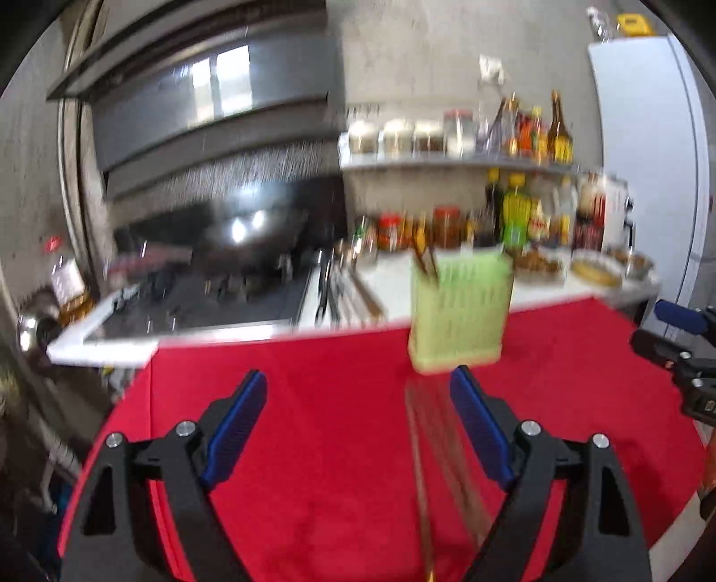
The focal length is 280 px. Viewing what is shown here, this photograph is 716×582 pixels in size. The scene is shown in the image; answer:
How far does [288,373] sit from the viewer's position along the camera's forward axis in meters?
0.395

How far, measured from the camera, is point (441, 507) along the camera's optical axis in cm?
20.0

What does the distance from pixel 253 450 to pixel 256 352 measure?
194 millimetres

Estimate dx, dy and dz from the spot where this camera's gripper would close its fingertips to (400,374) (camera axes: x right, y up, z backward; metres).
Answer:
(0.061, -0.067, -0.245)

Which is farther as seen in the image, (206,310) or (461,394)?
(206,310)

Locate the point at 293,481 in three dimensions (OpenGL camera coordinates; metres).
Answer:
(-0.067, -0.190, -0.240)

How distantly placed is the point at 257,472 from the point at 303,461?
55 millimetres

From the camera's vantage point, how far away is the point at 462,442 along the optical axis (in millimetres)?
262

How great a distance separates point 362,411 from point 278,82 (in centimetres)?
80.9

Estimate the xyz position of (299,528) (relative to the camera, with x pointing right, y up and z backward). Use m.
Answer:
(-0.055, -0.216, -0.192)

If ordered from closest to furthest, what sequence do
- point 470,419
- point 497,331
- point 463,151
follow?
1. point 470,419
2. point 497,331
3. point 463,151

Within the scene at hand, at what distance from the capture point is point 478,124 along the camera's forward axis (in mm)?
612

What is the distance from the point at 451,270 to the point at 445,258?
0.396 metres

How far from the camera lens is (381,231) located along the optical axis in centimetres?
78.7

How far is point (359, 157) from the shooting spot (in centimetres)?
63.8

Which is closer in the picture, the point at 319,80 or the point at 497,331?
the point at 497,331

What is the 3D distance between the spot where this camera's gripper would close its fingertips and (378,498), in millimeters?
182

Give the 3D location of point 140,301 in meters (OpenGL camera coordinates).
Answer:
(-0.653, 0.001, -0.644)

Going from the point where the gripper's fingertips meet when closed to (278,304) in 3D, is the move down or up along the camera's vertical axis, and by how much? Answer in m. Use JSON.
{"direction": "up", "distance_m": 0.029}

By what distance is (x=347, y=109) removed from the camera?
0.663 metres

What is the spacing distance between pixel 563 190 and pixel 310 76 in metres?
0.884

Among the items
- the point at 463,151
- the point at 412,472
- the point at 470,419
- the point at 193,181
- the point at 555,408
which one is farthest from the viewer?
the point at 193,181

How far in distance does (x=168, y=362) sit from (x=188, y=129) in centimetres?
67.2

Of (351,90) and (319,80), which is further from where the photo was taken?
(351,90)

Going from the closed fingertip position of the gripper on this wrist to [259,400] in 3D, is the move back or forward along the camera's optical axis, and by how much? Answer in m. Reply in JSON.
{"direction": "back", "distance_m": 0.025}

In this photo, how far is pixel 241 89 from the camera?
0.556 meters

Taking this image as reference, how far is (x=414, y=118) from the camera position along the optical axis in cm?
68.0
